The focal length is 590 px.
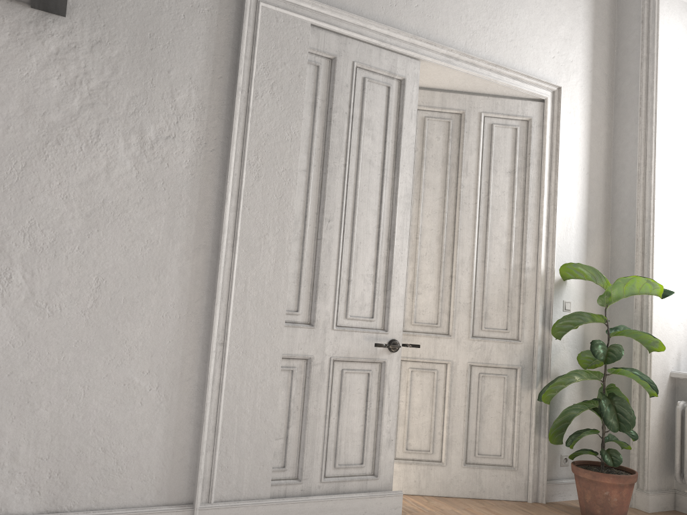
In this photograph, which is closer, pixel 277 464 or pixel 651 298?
pixel 277 464

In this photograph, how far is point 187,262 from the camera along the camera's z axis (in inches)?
120

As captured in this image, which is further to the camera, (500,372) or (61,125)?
(500,372)

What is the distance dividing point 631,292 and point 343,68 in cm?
230

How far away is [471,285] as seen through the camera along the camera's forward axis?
13.5 ft

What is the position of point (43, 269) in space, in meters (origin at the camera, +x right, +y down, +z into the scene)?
(-1.38, 0.03, 2.75)

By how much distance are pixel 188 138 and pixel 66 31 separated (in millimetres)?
737

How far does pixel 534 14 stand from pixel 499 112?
759 millimetres

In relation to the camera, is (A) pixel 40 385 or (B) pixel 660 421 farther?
(B) pixel 660 421

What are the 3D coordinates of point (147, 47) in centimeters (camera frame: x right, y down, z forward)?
(-100, -109, 302)

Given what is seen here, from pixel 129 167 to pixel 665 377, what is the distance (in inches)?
147

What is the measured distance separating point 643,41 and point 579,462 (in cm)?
309

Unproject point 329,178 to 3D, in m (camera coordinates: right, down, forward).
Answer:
(-0.08, -0.49, 3.48)

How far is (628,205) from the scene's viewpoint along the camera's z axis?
14.5ft

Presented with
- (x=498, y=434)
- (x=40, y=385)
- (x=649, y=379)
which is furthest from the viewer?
(x=498, y=434)

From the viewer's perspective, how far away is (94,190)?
2.87m

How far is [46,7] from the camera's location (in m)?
2.77

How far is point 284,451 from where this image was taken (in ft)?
10.7

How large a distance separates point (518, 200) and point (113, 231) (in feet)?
8.97

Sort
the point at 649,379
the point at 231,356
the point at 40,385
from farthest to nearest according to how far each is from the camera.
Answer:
the point at 649,379
the point at 231,356
the point at 40,385

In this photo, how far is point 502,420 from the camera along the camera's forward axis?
13.4ft

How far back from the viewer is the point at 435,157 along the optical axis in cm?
423

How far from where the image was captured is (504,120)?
14.1 ft
